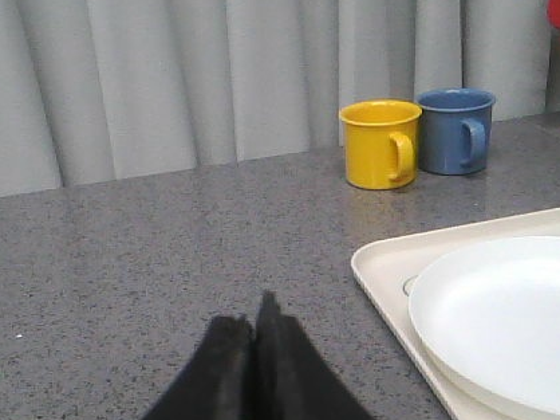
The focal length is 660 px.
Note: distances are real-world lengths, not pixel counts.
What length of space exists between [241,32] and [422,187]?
0.245m

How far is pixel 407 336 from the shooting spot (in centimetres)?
41.5

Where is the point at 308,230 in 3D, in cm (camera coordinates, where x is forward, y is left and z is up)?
(56.7, -2.5, -1.7)

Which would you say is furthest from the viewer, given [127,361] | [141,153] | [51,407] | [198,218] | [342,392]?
[141,153]

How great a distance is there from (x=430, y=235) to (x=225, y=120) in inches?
12.03

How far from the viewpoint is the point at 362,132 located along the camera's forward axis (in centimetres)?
61.2

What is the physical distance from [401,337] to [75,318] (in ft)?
0.745

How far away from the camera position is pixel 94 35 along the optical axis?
2.139 feet

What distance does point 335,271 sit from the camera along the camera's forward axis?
19.62 inches

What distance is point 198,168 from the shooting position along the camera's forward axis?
28.86 inches

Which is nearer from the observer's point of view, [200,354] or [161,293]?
[200,354]

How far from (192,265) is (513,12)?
1.558 feet

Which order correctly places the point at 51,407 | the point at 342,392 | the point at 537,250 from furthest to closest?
1. the point at 537,250
2. the point at 51,407
3. the point at 342,392

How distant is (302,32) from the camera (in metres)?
0.710

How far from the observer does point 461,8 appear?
752 millimetres

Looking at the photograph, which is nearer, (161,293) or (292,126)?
(161,293)

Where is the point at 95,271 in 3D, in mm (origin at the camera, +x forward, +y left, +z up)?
(526, 149, -50)

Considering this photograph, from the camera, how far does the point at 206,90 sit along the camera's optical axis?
0.717 m

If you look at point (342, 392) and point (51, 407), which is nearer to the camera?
point (342, 392)

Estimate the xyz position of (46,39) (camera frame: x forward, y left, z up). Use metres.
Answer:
(0.660, 0.236, 0.172)

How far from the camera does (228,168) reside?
72.6 cm

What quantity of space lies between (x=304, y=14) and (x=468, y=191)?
25.9 cm

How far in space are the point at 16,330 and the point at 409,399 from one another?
271mm
